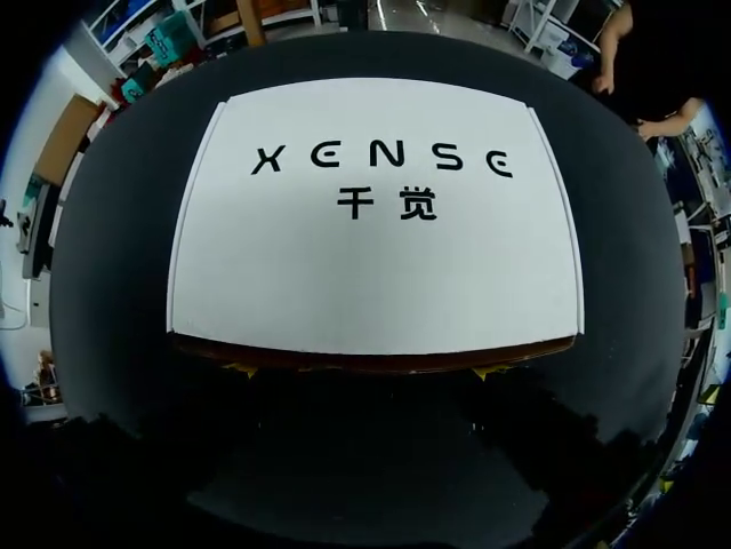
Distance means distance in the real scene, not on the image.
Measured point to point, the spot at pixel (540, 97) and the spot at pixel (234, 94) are 305 millimetres apart.
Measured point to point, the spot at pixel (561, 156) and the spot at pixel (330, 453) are 278 millimetres apart.
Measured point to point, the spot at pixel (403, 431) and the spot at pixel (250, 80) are 303 millimetres apart.
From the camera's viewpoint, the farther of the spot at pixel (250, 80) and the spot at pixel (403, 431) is the spot at pixel (250, 80).
